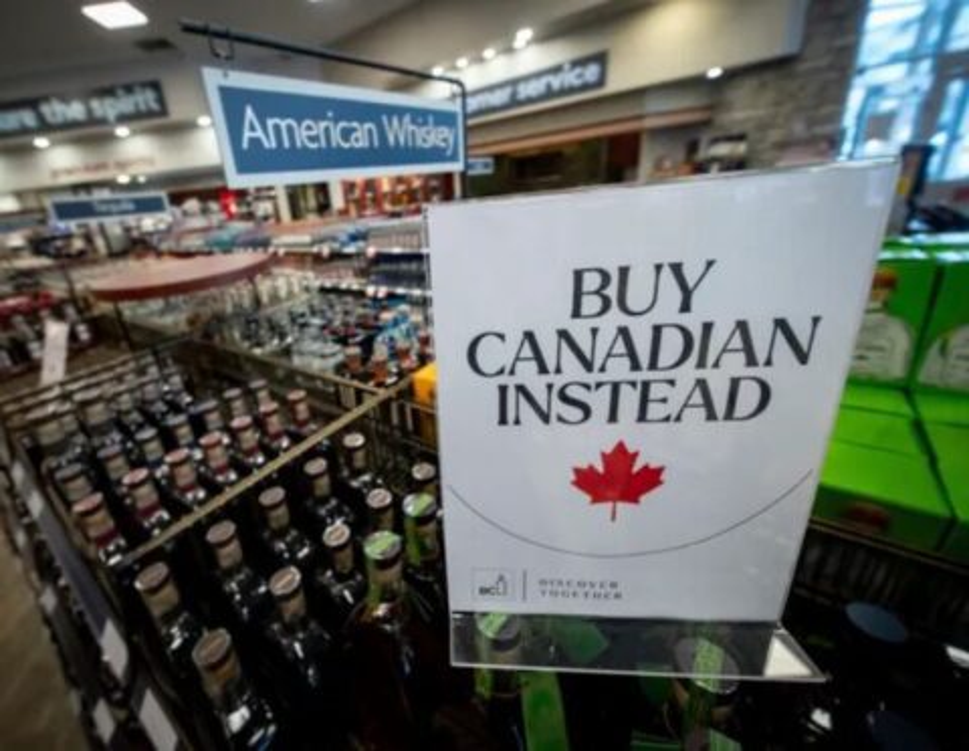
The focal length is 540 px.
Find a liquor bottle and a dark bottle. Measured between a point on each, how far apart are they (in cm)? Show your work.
Liquor bottle: at (301, 642), depth ≈ 69.6 cm
Dark bottle: at (424, 558), depth ≈ 72.9 cm
Offset in the image plane ≈ 18.3 cm
Depth offset = 72.9 − 69.6 = 3.3 cm
Straight-line distance = √(offset in the image plane² + depth offset²) = √(18.3² + 3.3²) = 18.6 cm
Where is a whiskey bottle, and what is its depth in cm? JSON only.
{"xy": [168, 616], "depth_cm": 69.7}
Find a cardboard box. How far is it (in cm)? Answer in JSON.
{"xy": [895, 317], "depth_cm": 90.7}
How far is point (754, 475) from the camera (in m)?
0.456
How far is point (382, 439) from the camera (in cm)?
101.5
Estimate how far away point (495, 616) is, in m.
0.535
